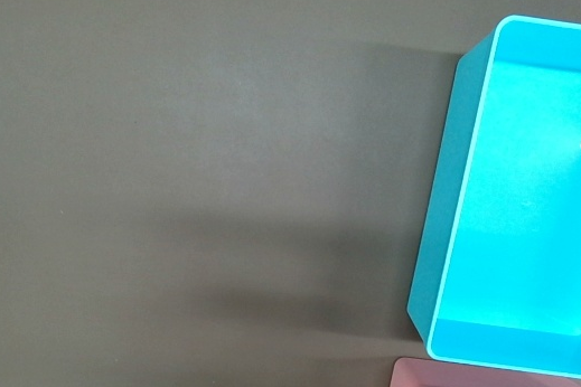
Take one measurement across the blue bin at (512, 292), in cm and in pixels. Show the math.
True span ~ 32.0 cm
Opposite edges: (508, 368), (552, 21)
Apparent span = sqrt((552 - 508)**2 + (368 - 21)**2) = 350 px
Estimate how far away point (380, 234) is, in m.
0.51
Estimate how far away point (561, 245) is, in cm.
50.3
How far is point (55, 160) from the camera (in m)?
0.50
